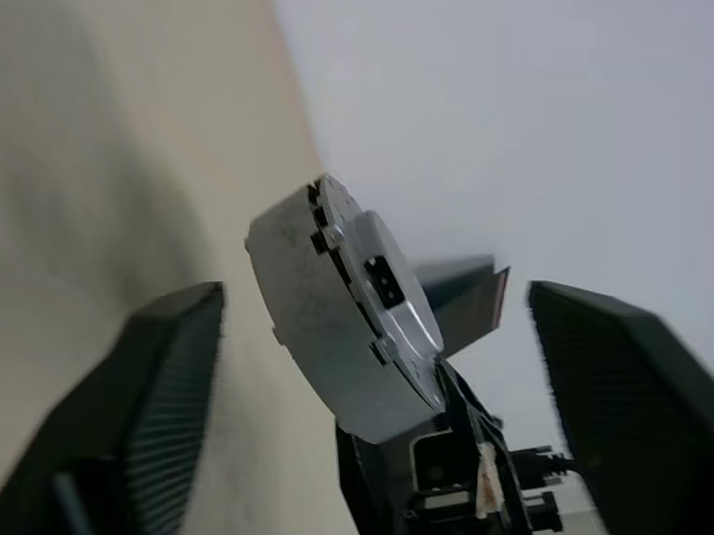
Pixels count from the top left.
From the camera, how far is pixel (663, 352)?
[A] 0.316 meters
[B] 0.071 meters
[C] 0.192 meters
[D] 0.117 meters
B
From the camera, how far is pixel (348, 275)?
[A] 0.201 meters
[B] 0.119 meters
B
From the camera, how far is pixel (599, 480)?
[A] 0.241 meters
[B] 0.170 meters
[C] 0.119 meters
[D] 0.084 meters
D
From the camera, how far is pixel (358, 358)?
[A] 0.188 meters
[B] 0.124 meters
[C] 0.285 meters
B
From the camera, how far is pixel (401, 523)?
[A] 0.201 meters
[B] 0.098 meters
A
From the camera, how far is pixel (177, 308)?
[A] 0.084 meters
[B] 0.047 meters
A
